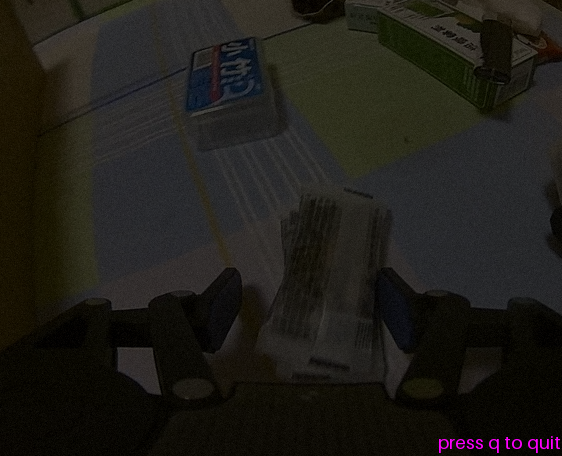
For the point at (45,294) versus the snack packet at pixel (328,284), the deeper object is the point at (45,294).
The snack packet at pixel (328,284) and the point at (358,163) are 8.8 centimetres apart.
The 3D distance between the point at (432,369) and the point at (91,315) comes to 7.9 centimetres.
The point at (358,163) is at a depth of 21.4 centimetres.
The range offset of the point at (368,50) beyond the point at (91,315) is 18.8 centimetres.
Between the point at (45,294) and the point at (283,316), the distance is 14.4 centimetres.
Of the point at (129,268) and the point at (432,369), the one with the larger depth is the point at (129,268).
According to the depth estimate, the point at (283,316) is 14.7 centimetres from the camera.
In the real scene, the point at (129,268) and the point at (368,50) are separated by 23.0 centimetres, point to point.
